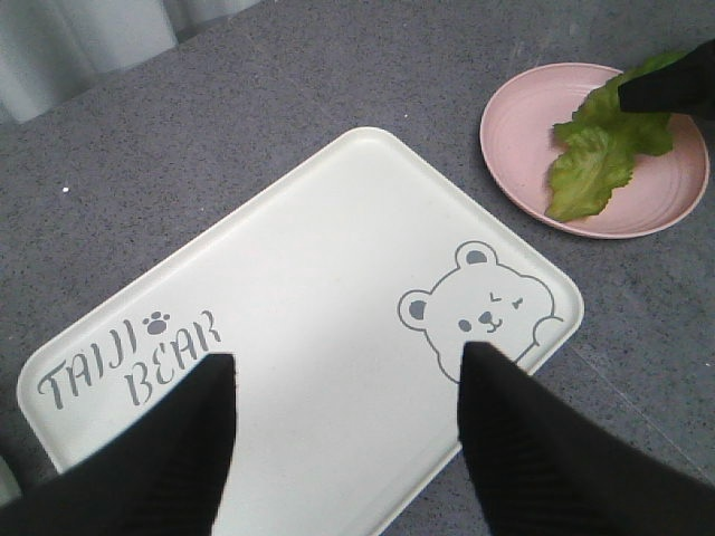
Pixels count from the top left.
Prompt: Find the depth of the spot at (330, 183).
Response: Roughly 50 centimetres from the viewpoint.

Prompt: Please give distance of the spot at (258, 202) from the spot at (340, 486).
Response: They're about 24 centimetres apart.

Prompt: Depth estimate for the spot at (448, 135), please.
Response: The spot at (448, 135) sits about 53 centimetres away.

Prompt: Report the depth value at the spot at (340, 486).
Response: Maybe 38 centimetres.

